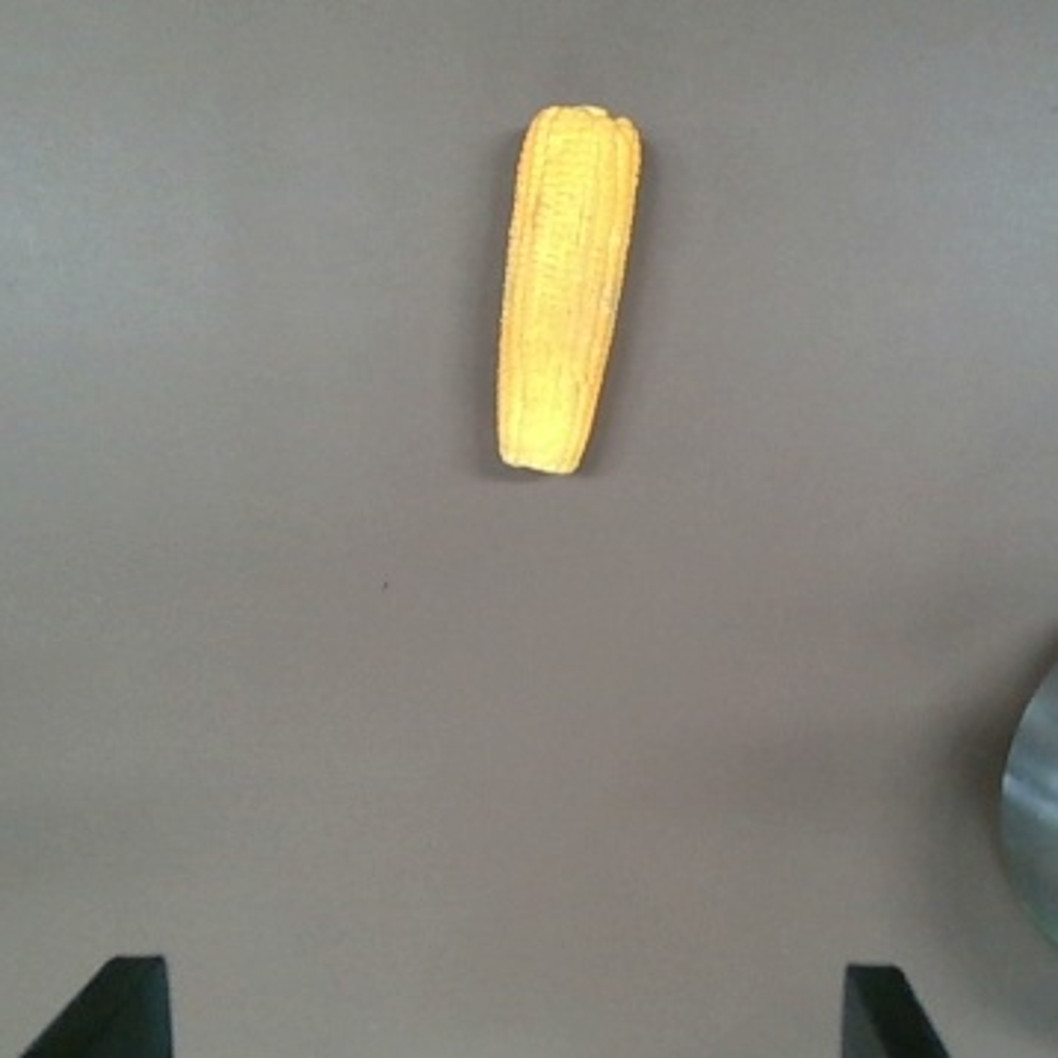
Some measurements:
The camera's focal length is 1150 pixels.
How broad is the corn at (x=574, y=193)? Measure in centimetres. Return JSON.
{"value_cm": 4.9}
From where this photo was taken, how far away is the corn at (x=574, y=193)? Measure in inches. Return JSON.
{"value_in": 18.7}
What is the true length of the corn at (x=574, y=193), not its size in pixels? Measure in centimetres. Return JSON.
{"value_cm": 15.2}
